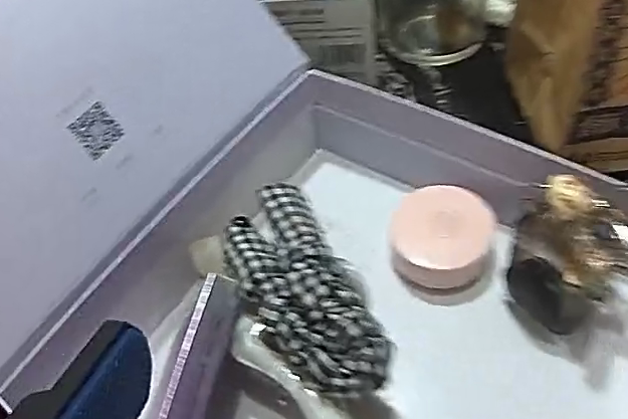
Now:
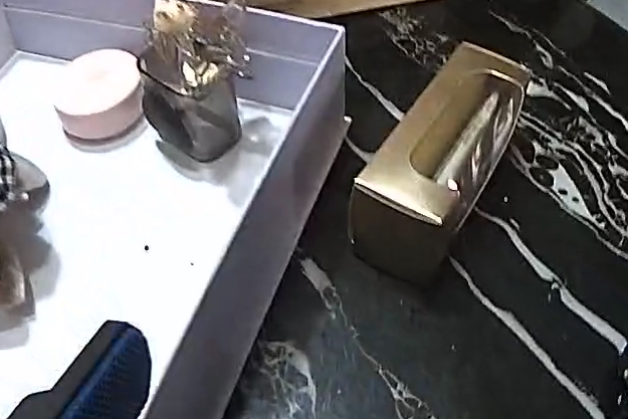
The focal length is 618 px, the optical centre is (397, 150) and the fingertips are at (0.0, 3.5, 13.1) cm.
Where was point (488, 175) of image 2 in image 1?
out of view
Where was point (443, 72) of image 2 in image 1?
out of view
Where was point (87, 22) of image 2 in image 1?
[424, 148]
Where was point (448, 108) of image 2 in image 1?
out of view
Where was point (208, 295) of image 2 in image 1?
out of view
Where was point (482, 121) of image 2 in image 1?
out of view
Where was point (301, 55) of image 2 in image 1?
out of view
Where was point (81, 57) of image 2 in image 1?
[419, 190]
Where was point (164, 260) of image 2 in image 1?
out of view
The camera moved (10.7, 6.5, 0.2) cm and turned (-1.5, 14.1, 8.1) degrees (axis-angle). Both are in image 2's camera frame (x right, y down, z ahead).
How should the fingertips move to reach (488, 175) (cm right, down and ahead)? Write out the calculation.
Same point in image 1: out of view, so can't triangulate
Estimated depth ~ 25.4 cm
Right of the camera = (x - centre x) * depth / focal length = (488 - 397) * 25.4 / 618 = 3.7 cm
Down from the camera = (y - centre y) * depth / focal length = (175 - 150) * 25.4 / 618 = 1.0 cm
Offset = (right, down, depth) - fingertips = (3.7, 1.0, 25.4) - (0.0, 3.5, 13.1) = (3.7, -2.5, 12.3) cm
Between the fingers? no
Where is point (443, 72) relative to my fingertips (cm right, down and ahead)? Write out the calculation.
Same point in image 1: out of view, so can't triangulate
Estimated depth ~ 26.9 cm
Right of the camera = (x - centre x) * depth / focal length = (443 - 397) * 26.9 / 618 = 2.0 cm
Down from the camera = (y - centre y) * depth / focal length = (72 - 150) * 26.9 / 618 = -3.4 cm
Offset = (right, down, depth) - fingertips = (2.0, -3.4, 26.9) - (0.0, 3.5, 13.1) = (2.0, -6.9, 13.8) cm
Between the fingers? no
